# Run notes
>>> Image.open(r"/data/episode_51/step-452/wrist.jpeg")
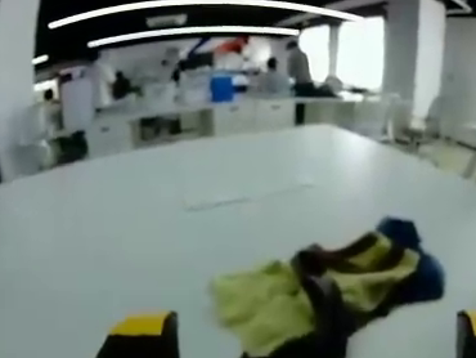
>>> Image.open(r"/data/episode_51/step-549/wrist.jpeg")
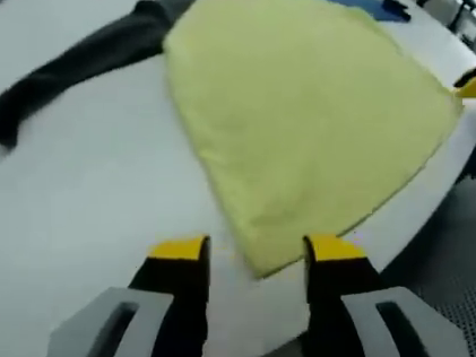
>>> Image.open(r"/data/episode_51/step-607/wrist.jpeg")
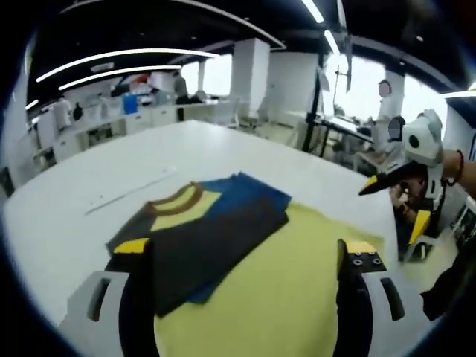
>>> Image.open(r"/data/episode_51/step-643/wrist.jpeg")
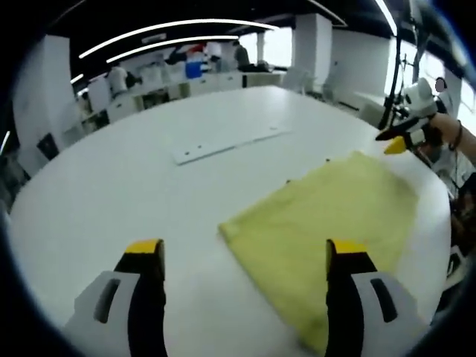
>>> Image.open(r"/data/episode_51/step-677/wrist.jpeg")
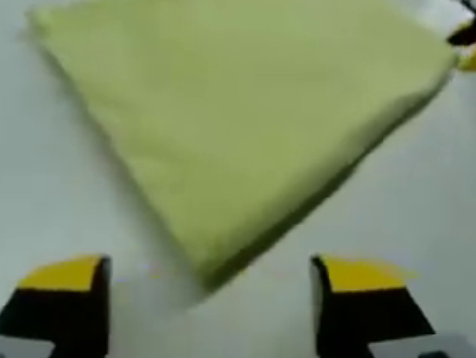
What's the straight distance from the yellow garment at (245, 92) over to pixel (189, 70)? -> ~0.04 m.
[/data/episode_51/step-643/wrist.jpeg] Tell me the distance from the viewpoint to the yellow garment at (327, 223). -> ~0.18 m.
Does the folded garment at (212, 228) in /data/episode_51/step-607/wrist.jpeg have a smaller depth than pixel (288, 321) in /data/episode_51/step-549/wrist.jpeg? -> No.
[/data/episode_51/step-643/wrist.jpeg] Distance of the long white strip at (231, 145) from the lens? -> ~0.34 m.
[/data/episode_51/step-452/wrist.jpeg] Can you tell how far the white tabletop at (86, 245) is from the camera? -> ~0.45 m.
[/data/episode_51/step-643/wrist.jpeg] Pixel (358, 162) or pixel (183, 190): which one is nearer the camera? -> Pixel (183, 190).
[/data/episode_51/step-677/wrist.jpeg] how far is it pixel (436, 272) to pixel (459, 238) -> ~0.04 m.
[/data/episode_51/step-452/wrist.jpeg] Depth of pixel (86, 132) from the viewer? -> ~2.06 m.
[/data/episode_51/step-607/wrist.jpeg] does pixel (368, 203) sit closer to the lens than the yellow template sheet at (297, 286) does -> No.
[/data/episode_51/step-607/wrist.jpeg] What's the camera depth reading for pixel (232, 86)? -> ~4.11 m.
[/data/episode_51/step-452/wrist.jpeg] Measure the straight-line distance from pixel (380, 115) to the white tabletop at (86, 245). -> ~2.66 m.
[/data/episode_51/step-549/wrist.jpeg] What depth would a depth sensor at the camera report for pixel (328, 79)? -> ~0.23 m.
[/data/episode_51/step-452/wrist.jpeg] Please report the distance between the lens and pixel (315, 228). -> ~0.44 m.
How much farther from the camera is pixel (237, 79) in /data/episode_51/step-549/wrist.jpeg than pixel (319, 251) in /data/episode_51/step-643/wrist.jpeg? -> 0.06 m.
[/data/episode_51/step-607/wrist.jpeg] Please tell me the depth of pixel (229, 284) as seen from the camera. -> ~0.17 m.
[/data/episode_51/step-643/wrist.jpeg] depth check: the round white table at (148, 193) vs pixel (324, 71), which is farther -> Pixel (324, 71).
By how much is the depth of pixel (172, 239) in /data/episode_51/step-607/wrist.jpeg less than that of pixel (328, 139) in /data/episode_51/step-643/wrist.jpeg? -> 0.15 m.
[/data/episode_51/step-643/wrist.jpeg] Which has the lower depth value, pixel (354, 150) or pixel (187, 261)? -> Pixel (187, 261).
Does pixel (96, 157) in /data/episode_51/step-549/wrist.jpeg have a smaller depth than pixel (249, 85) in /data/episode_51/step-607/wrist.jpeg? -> Yes.
